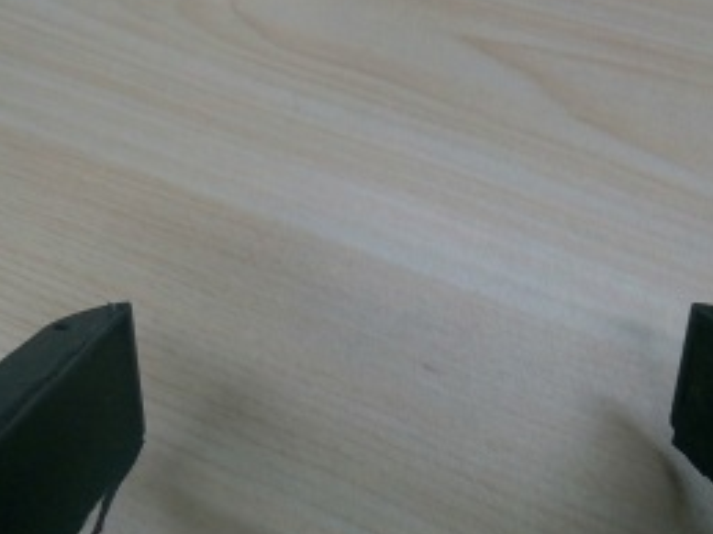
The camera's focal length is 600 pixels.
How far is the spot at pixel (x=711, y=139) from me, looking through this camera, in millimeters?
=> 137
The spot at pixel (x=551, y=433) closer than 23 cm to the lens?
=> Yes.
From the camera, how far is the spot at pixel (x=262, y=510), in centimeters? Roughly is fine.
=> 10
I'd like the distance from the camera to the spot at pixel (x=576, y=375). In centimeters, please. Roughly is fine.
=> 11
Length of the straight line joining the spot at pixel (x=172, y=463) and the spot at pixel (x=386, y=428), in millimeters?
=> 38
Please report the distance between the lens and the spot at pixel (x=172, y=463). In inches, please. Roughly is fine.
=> 4
